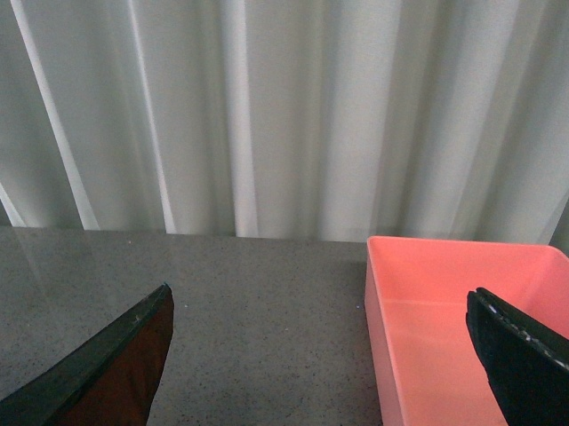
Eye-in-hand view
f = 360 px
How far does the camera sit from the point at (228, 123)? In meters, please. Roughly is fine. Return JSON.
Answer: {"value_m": 0.58}
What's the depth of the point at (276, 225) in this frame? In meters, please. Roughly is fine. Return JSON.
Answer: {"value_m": 0.66}
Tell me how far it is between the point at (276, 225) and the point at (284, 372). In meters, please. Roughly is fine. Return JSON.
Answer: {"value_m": 0.30}
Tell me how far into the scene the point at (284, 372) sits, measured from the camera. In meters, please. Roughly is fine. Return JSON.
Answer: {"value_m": 0.42}
